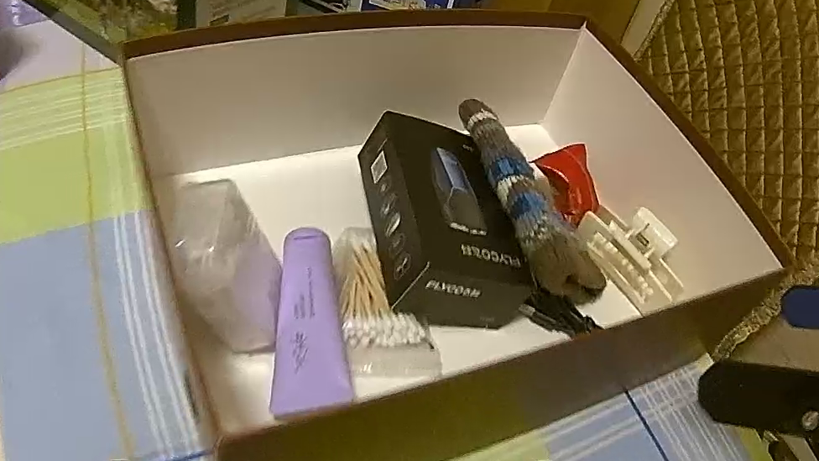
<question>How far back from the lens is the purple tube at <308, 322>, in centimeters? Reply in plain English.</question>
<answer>From the lens, the purple tube at <308, 322> is about 33.5 centimeters away.</answer>
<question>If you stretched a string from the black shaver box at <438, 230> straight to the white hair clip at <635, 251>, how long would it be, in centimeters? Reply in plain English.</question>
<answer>A straight line from the black shaver box at <438, 230> to the white hair clip at <635, 251> would be 14.6 centimeters long.</answer>
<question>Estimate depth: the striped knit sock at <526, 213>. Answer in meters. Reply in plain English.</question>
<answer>Looking through the camera, the striped knit sock at <526, 213> is about 0.353 meters away.</answer>
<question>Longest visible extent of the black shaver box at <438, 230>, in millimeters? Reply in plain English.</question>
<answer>The estimated length of the black shaver box at <438, 230> is 139 millimeters.</answer>
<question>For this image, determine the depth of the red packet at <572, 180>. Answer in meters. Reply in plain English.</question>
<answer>Relative to the camera, the red packet at <572, 180> sits at a depth of 0.424 meters.</answer>
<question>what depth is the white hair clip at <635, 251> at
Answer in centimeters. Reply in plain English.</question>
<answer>Looking through the camera, the white hair clip at <635, 251> is about 37.9 centimeters away.</answer>
